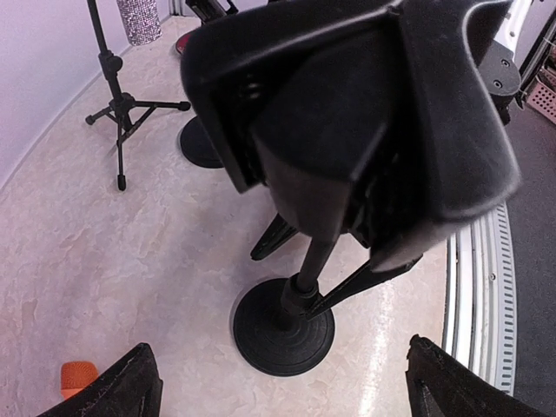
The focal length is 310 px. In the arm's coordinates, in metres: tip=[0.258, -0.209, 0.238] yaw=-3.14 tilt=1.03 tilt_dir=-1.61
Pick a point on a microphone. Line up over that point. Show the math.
Microphone: pixel (140, 13)
Spot straight below the gripper: (268, 377)
Gap right in the picture ≈ -0.132 m
Gap up in the picture ≈ 0.277 m
Picture right, in the arm's axes = (cos(yaw), sin(yaw)) = (cos(-3.14), sin(-3.14)) = (-1.000, -0.002)
Picture up, in the arm's axes = (-sin(yaw), cos(yaw)) = (0.002, -1.000)
Move = gap right × picture right + gap up × picture up = -0.132 × (-1.000, -0.002) + 0.277 × (0.002, -1.000) = (0.133, -0.277) m
Goal = tip + move = (0.258, -0.209) + (0.133, -0.277) = (0.391, -0.486) m
Distance to move = √(0.133² + (-0.277)²) = 0.307 m
Already lined up (within 0.02 m)? 0.307 ≥ 0.02, so no
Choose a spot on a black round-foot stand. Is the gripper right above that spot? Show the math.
Black round-foot stand: pixel (281, 347)
Spot straight below the gripper: (268, 377)
Gap right in the picture ≈ 0.013 m
Gap up in the picture ≈ 0.032 m
Picture right, in the arm's axes = (cos(yaw), sin(yaw)) = (cos(-3.14), sin(-3.14)) = (-1.000, -0.002)
Picture up, in the arm's axes = (-sin(yaw), cos(yaw)) = (0.002, -1.000)
Move = gap right × picture right + gap up × picture up = 0.013 × (-1.000, -0.002) + 0.032 × (0.002, -1.000) = (-0.013, -0.032) m
Goal = tip + move = (0.258, -0.209) + (-0.013, -0.032) = (0.245, -0.241) m
Distance to move = √((-0.013)² + (-0.032)²) = 0.035 m
Lined up (within 0.02 m)? 0.035 ≥ 0.02, so no
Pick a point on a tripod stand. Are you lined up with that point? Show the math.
Tripod stand: pixel (122, 102)
Spot straight below the gripper: (268, 377)
Gap right in the picture ≈ -0.214 m
Gap up in the picture ≈ 0.332 m
Picture right, in the arm's axes = (cos(yaw), sin(yaw)) = (cos(-3.14), sin(-3.14)) = (-1.000, -0.002)
Picture up, in the arm's axes = (-sin(yaw), cos(yaw)) = (0.002, -1.000)
Move = gap right × picture right + gap up × picture up = -0.214 × (-1.000, -0.002) + 0.332 × (0.002, -1.000) = (0.215, -0.332) m
Goal = tip + move = (0.258, -0.209) + (0.215, -0.332) = (0.473, -0.541) m
Distance to move = √(0.215² + (-0.332)²) = 0.396 m
Lined up (within 0.02 m)? 0.396 ≥ 0.02, so no
